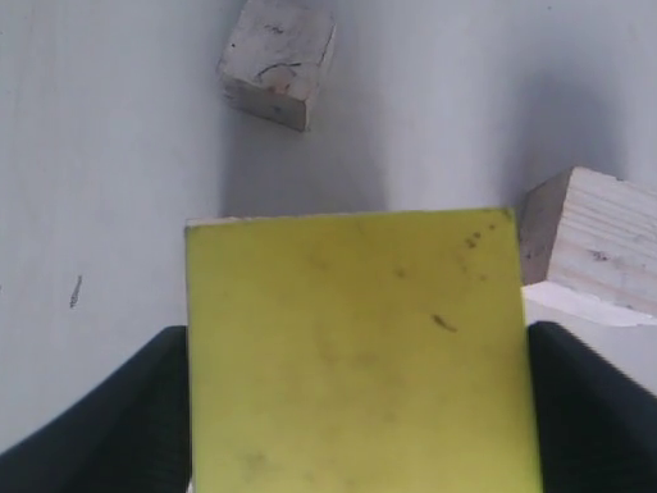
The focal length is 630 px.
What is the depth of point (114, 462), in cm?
8.1
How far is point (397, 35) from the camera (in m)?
0.308
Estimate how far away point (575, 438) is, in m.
0.091
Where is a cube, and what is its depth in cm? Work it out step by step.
Pixel: (274, 63)
Edges: (256, 116), (294, 5)
Size in the image = sqrt((294 - 256)**2 + (116 - 5)**2) = 117 px
Physical size ~ 5.1 cm
Distance from the camera = focal length * physical size / size in the image = 630 * 5.1 / 117 = 27.5 cm
